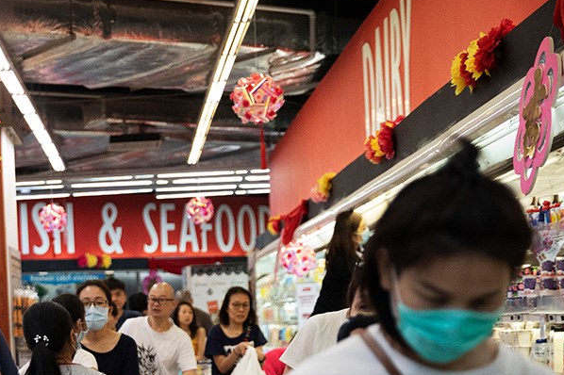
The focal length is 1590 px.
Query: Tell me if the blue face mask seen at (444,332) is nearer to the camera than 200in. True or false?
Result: true
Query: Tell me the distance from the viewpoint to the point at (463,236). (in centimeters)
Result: 246.5
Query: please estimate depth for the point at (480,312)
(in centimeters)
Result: 246.8
